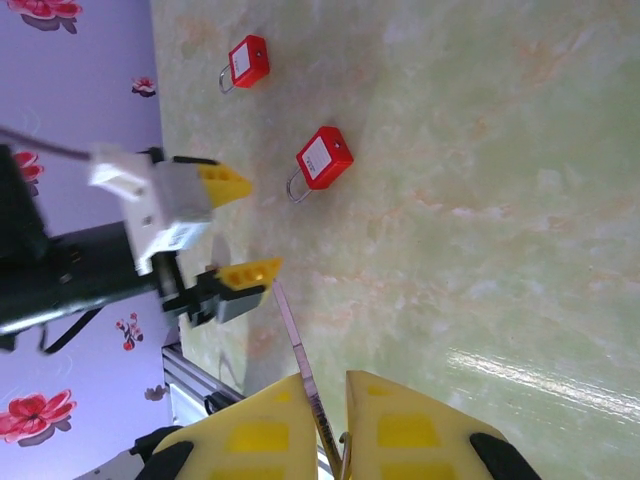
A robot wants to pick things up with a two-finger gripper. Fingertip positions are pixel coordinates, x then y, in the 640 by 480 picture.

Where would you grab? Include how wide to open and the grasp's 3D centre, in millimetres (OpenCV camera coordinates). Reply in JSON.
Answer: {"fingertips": [[302, 183], [361, 136]], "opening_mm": 88, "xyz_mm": [6, -72, 359]}

